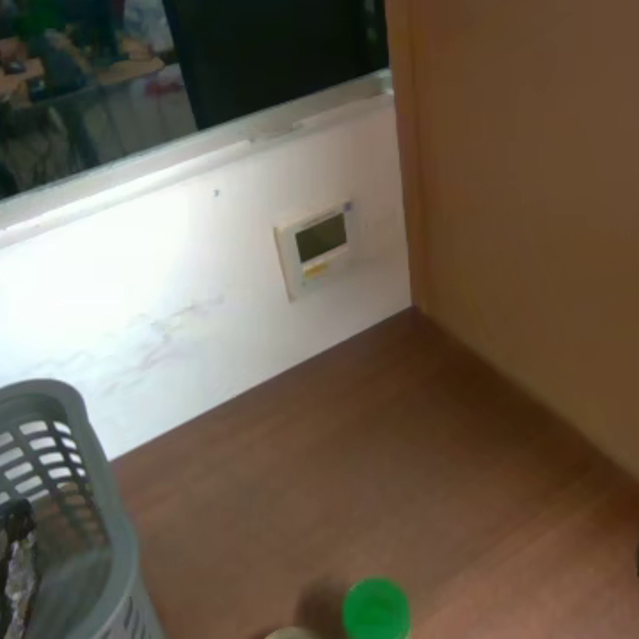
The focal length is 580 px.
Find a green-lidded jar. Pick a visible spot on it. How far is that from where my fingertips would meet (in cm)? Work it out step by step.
Where the fingertips would meet: at (343, 528), depth ≈ 9.5 cm
Green-lidded jar: at (375, 606), depth ≈ 56.5 cm
Forward = object depth − fingertip depth = 56.5 − 9.5 = 47.0 cm
Right of the fingertips ≈ 3.1 cm
Down from the fingertips ≈ 25.0 cm
Straight-line distance = √(forward² + right² + down²) = √(47.0² + 3.1² + 25.0²) = 53.3 cm
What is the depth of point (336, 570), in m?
0.68
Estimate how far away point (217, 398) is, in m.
0.90
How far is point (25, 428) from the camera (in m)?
0.60
